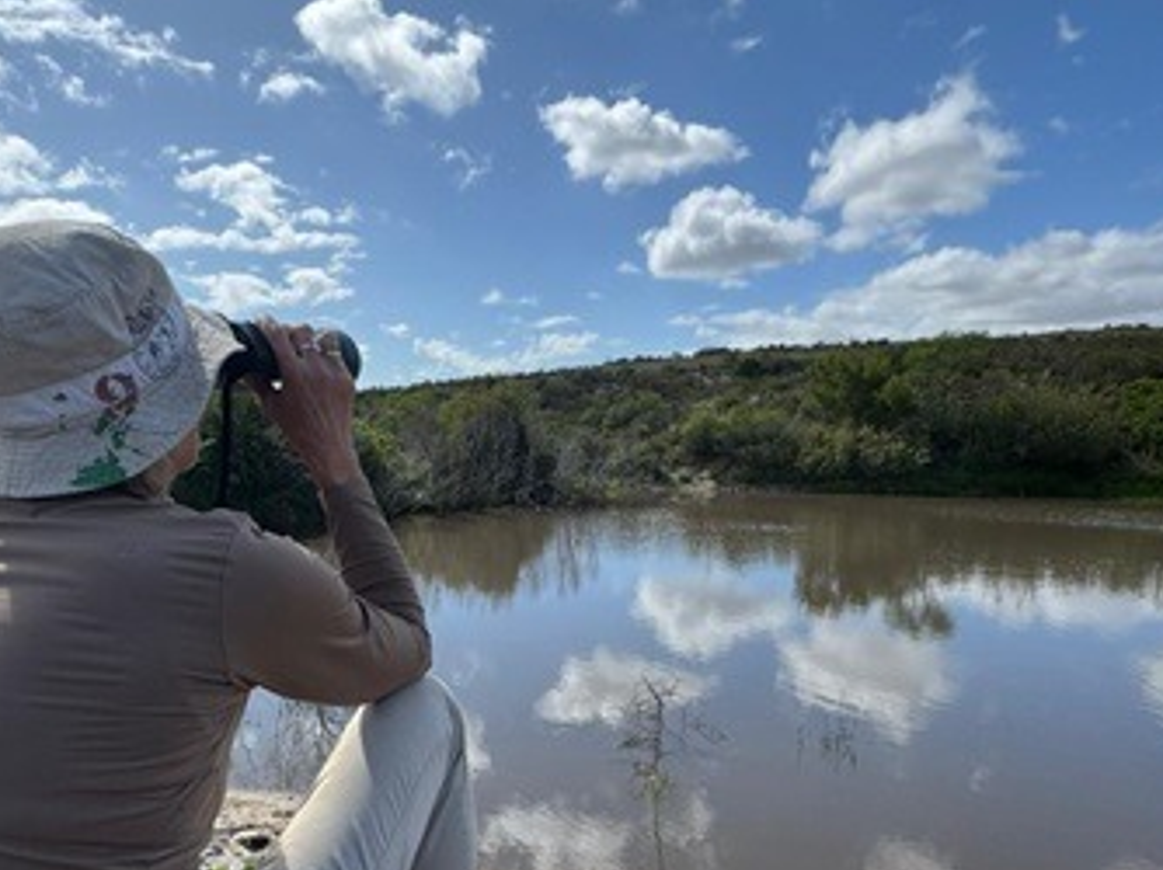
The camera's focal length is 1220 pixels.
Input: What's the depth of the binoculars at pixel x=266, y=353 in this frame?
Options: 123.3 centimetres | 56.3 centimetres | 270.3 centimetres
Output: 123.3 centimetres
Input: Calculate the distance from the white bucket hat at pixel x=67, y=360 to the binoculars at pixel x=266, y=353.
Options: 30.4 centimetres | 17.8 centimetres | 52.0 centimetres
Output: 30.4 centimetres
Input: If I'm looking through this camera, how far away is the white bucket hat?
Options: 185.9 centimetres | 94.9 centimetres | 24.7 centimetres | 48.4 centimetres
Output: 94.9 centimetres
